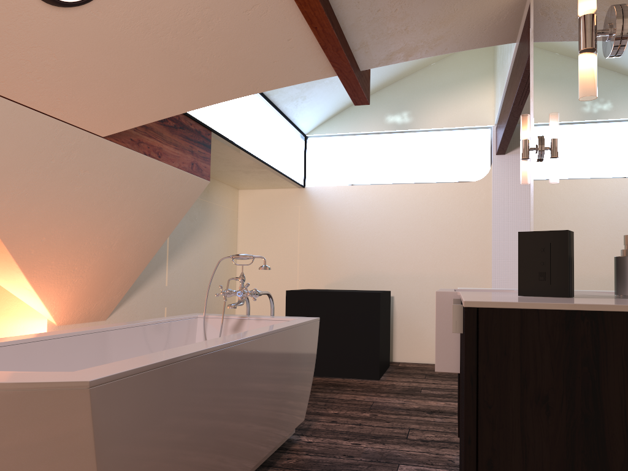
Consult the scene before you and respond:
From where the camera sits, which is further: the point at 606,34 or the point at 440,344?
the point at 440,344

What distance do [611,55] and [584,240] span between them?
548 millimetres

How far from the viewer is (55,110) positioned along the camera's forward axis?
7.51 ft

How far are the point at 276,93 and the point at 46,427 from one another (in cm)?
425

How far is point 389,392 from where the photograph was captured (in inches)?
167

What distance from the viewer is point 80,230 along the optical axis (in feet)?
9.81

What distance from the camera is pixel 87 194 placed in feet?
9.30

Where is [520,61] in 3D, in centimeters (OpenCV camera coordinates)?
(136, -128, 356)

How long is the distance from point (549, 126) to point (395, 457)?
1.72 metres

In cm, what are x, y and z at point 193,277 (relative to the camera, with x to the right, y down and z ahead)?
(-117, 20, 528)

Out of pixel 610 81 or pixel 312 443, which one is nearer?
pixel 610 81

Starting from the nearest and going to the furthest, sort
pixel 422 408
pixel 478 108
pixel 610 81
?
pixel 610 81 → pixel 422 408 → pixel 478 108

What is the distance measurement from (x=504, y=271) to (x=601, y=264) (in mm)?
4288

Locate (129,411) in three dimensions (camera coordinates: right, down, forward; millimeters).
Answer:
(-457, 382, 1342)

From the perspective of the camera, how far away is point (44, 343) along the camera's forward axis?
2014 millimetres

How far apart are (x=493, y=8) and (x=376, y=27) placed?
816mm

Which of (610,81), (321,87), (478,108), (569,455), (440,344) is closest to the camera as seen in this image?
(569,455)

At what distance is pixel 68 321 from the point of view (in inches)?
140

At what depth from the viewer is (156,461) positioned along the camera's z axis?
4.88 feet

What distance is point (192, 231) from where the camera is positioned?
207 inches

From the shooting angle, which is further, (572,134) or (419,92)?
(419,92)

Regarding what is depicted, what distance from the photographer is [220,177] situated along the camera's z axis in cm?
562

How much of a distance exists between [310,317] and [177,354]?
1.60 metres
